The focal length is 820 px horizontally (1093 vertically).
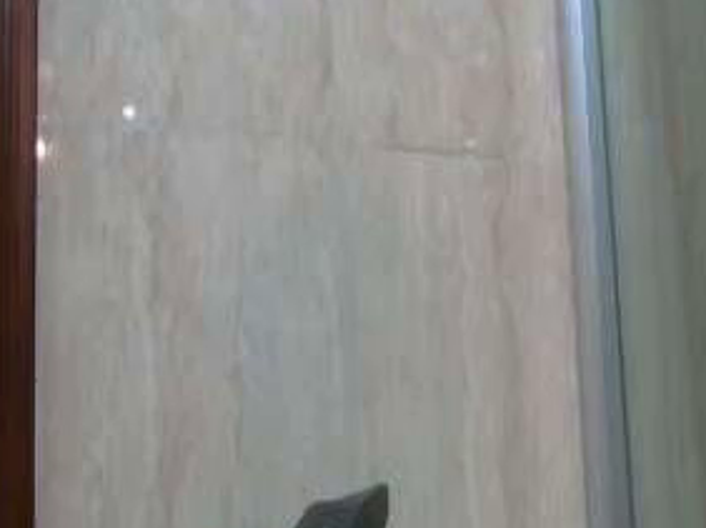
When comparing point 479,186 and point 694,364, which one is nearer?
point 694,364

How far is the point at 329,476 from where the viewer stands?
2.432 ft

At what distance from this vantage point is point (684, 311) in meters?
0.719

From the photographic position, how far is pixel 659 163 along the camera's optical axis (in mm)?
760

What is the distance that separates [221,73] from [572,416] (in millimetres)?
419

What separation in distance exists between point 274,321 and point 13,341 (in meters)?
0.193

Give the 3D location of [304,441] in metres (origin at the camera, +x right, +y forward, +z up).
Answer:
(-0.037, 0.739, -0.114)

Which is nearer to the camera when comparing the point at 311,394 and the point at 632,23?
the point at 311,394

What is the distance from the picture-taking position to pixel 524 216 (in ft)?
2.732

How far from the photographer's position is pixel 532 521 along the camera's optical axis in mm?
791

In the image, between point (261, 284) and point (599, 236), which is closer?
point (261, 284)

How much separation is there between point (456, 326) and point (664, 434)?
0.705ft

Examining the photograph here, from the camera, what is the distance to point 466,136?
82.4 centimetres

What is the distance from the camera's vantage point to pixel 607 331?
80.4 cm

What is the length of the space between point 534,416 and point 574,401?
0.161ft

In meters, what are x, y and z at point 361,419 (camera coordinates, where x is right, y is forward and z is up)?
(0.012, 0.756, -0.103)

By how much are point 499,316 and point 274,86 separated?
270 mm

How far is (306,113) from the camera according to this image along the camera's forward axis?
777mm

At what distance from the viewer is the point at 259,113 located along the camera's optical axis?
0.763m

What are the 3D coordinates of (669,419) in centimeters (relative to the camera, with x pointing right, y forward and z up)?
(29.9, 73.4, -11.0)

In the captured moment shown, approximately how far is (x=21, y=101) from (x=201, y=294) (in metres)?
0.172
